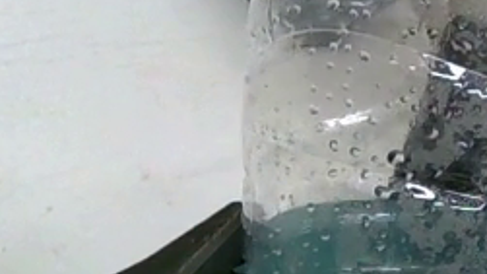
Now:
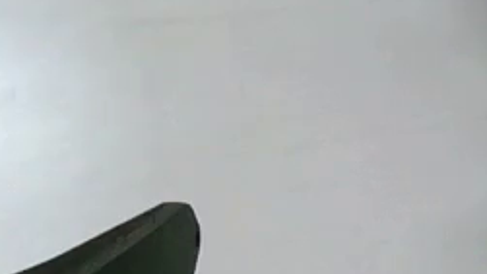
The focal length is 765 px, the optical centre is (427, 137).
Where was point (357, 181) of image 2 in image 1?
[109, 248]
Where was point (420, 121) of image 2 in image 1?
[171, 177]
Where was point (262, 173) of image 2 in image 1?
out of view
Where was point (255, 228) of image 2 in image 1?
out of view
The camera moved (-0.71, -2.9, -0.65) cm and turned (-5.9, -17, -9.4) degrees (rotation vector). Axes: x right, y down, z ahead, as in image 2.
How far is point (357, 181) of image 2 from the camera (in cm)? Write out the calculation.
Match in image 1: (109, 248)
Lens distortion: small
Corrected for the turn = (109, 248) rotated by (5.9, 17, 9.4) degrees = (347, 132)
Disparity in y = 132 - 181 = -49 px
Pixels from centre = 132 - 137 = -5 px
Depth = (focal length · move down - pixels from centre · move ahead) / disparity = (765 · (-2.9) - (-5) · (-0.65)) / (-49) = (-2218.5 - 3.25) / (-49) = -2221.75 / (-49) = 45.3 cm
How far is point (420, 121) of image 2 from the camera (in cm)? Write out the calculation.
Match in image 1: (171, 177)
Lens distortion: small
Corrected for the turn = (171, 177) rotated by (5.9, 17, 9.4) degrees = (409, 76)
Disparity in y = 76 - 121 = -45 px
Pixels from centre = 76 - 137 = -61 px
Depth = (focal length · move down - pixels from centre · move ahead) / disparity = (765 · (-2.9) - (-61) · (-0.65)) / (-45) = (-2218.5 - 39.65) / (-45) = -2258.15 / (-45) = 50.2 cm
